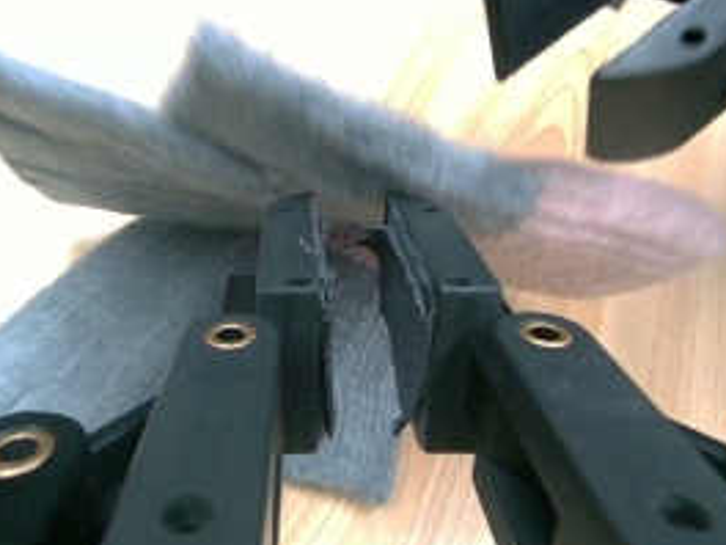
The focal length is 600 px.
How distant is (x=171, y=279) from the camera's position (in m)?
0.171

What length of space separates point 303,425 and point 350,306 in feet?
0.321

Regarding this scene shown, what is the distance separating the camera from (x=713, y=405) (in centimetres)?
19.7

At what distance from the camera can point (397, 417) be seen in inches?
6.24

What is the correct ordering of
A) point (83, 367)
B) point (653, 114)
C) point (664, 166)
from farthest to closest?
point (664, 166), point (83, 367), point (653, 114)

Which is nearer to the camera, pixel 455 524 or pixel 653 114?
pixel 653 114

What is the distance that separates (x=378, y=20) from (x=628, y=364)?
0.206m

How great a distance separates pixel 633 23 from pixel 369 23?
0.168 meters

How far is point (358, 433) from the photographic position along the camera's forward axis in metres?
0.155

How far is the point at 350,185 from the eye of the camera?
117mm

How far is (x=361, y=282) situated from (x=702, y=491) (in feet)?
0.465

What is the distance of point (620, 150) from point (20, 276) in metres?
0.160

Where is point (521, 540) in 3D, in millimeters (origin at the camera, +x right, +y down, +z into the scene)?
(17, 29, 66)

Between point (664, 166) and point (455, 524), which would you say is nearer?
point (455, 524)

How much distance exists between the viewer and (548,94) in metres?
0.292

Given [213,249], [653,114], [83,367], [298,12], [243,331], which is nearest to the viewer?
[243,331]

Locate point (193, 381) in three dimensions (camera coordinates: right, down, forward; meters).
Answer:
(-0.018, 0.012, 0.063)

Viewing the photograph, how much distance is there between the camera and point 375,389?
163mm

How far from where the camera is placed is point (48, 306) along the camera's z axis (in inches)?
6.20

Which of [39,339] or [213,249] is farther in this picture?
[213,249]

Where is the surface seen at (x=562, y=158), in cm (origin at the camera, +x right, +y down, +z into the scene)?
(8.5, -4.9, 26.2)

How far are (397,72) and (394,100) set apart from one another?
2.2cm

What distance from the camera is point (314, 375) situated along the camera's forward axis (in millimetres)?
81
